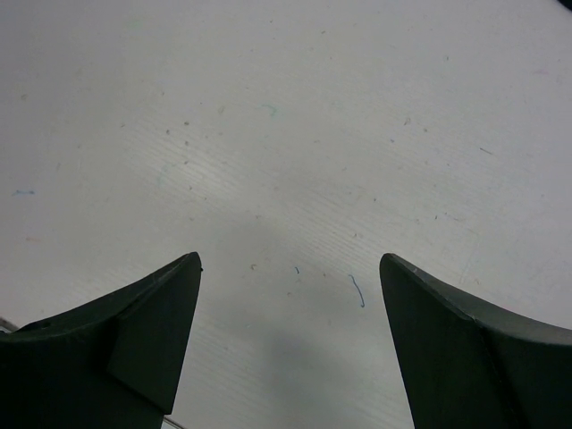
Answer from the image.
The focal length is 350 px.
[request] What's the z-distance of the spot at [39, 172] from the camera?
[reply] 266mm
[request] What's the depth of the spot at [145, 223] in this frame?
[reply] 257mm
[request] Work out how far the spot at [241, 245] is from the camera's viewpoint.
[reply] 253mm
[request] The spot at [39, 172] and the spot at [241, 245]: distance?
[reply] 166mm
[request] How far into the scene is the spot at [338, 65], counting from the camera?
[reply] 279mm
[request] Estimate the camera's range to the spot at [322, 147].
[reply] 266mm
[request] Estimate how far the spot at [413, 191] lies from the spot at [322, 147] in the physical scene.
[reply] 75mm
